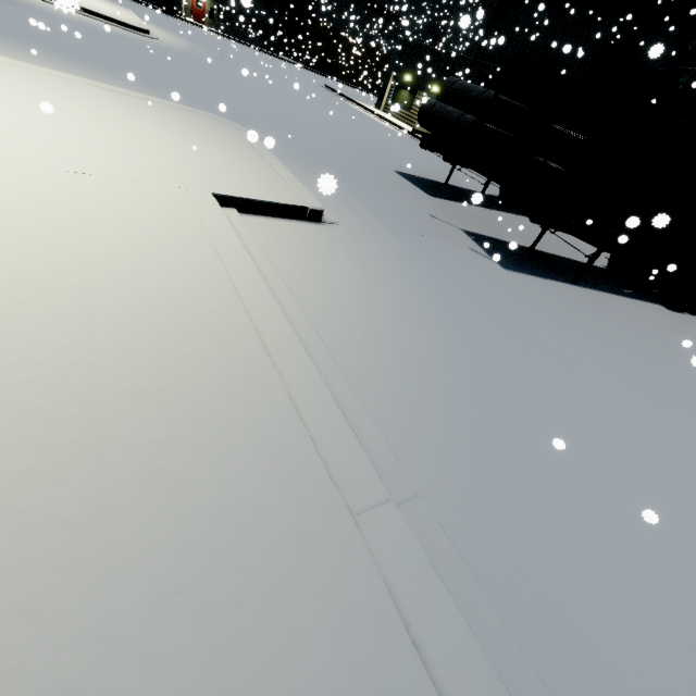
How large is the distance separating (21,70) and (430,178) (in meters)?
12.2

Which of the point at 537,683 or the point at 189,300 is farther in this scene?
the point at 189,300

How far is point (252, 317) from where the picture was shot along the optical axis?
330 centimetres

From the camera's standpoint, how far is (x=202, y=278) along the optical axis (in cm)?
353

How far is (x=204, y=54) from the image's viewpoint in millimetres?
20641

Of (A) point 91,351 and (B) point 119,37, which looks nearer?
(A) point 91,351

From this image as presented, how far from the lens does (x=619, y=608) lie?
2.60 metres

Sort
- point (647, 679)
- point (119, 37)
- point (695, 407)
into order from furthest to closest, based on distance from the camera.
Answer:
point (119, 37) > point (695, 407) > point (647, 679)

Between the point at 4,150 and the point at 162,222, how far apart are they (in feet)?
6.96

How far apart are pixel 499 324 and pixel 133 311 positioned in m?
5.15

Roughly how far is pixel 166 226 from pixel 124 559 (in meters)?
3.57

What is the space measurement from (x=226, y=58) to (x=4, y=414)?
29784mm

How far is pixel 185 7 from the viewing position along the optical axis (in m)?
37.7

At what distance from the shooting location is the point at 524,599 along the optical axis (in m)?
2.42

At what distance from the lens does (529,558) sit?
8.77 feet

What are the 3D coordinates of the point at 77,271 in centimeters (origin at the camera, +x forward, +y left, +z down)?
(301, 234, -66)

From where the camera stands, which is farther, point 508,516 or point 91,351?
point 508,516

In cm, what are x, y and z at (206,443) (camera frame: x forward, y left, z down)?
(223, 91, 61)

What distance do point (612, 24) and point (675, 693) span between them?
24.9 meters

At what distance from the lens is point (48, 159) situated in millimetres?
4340

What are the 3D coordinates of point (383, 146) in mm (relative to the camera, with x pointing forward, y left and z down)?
(16625, -1688, -9637)

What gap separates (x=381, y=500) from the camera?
2.31m

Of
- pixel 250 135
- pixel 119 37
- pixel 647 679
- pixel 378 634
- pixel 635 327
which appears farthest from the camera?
pixel 119 37
